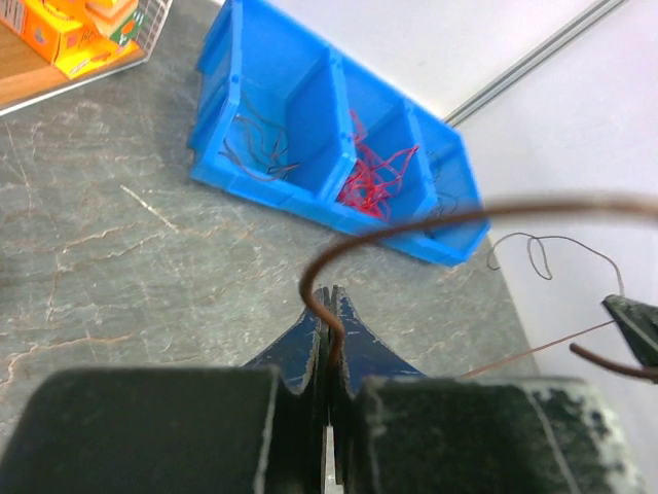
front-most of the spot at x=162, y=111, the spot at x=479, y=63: spot at x=162, y=111
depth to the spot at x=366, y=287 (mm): 561
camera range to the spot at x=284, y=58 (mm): 553
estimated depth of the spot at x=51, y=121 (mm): 373
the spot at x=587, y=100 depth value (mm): 821
